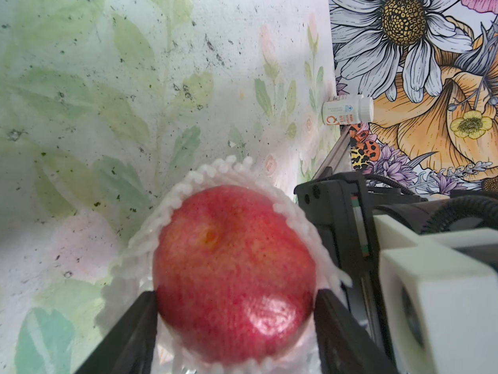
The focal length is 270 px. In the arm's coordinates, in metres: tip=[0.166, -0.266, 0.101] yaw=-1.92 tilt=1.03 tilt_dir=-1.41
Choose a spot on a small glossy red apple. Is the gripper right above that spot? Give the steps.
Small glossy red apple: at (234, 276)
Going straight down, the gripper lands at: (240, 307)
Offset right in the picture ≈ -0.011 m
Offset up in the picture ≈ 0.016 m
Picture right, in the arm's axes = (cos(yaw), sin(yaw)) = (cos(-1.92), sin(-1.92)) = (-0.342, -0.940)
Picture up, in the arm's axes = (-sin(yaw), cos(yaw)) = (0.940, -0.342)
Move = offset right × picture right + offset up × picture up = -0.011 × (-0.342, -0.940) + 0.016 × (0.940, -0.342) = (0.019, 0.005) m
Target = tip + move = (0.166, -0.266) + (0.019, 0.005) = (0.185, -0.261) m
Distance to move = √(0.019² + 0.005²) = 0.01965 m
Lined up (within 0.02 m)? 0.01965 < 0.02, so yes
